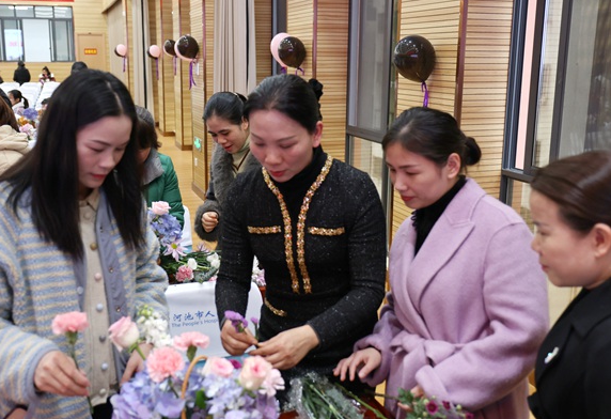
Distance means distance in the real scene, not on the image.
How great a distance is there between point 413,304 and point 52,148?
3.02ft

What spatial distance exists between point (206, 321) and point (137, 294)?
109cm

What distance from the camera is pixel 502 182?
3.47m

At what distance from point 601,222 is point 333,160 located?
67 centimetres

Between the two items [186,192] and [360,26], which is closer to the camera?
[360,26]

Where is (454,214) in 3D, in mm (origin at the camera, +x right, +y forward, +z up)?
(360, 1434, -11)

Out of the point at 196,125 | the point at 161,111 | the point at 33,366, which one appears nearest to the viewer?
the point at 33,366

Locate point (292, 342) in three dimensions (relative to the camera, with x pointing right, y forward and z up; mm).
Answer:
(-31, 1338, -302)

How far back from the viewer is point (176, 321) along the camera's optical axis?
2411 mm

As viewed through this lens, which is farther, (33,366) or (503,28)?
(503,28)

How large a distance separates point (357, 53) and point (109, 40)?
1644 centimetres

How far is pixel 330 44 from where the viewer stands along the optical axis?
481cm

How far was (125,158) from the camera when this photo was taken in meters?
1.33

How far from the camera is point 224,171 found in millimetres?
2750

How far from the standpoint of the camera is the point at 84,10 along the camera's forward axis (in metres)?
19.1

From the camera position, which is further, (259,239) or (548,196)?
(259,239)

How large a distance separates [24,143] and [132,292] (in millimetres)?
1053

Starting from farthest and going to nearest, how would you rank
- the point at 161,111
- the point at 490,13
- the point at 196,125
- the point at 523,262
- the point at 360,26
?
the point at 161,111 → the point at 196,125 → the point at 360,26 → the point at 490,13 → the point at 523,262

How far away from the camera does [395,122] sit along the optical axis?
4.99 ft

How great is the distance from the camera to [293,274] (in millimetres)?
1526

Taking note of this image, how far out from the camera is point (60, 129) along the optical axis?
113cm

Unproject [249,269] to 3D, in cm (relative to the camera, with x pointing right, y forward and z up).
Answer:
(-16, 163, -17)

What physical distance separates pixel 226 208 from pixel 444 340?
0.66 meters
